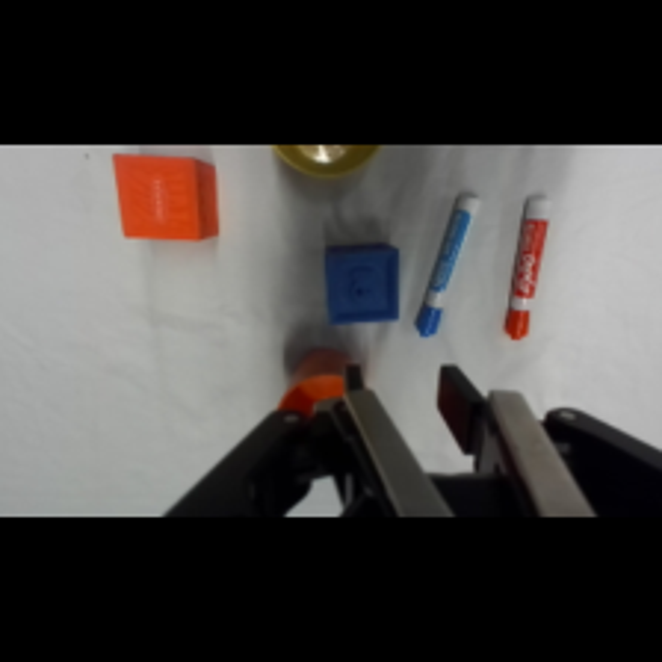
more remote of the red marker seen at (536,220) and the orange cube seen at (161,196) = red marker
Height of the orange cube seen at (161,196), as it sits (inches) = 2
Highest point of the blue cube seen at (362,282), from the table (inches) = 2
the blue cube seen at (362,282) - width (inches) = 2
